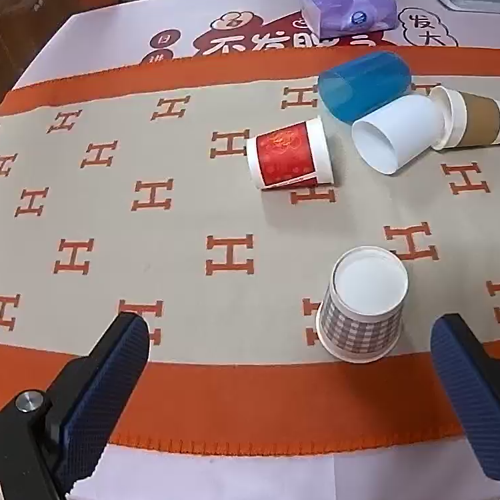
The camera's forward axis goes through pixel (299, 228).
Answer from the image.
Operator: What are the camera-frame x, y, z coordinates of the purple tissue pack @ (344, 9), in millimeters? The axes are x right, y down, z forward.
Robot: (84, -310, 605)
